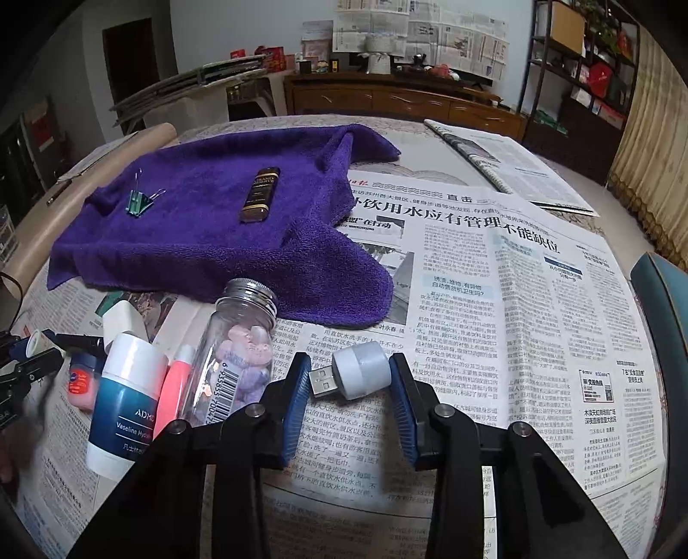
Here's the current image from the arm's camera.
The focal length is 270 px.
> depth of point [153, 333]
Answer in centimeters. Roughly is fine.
14 centimeters.
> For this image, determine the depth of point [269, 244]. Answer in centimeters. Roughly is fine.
18 centimeters.
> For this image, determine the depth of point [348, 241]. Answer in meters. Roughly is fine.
0.14 meters.
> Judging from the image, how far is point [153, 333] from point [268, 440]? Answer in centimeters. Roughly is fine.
13 centimeters.
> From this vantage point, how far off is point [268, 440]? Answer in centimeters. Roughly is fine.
7 centimeters.
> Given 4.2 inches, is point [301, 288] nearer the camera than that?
No.
